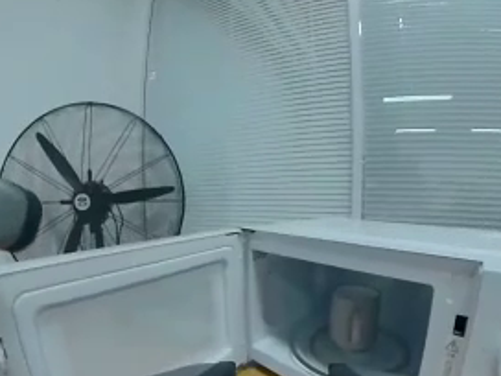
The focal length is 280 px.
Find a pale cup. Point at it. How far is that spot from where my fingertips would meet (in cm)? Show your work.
Where the fingertips would meet: pixel (262, 359), depth ≈ 10.7 cm
Pale cup: pixel (356, 316), depth ≈ 41.6 cm
Ahead = object depth - fingertip depth = 41.6 - 10.7 = 30.9 cm
Right of the fingertips ≈ 12.7 cm
Down from the fingertips ≈ 8.4 cm
Total distance = √(ahead² + right² + down²) = √(30.9² + 12.7² + 8.4²) = 34.4 cm
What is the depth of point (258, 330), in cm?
47.4
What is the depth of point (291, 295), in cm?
54.6
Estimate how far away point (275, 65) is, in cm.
101.9
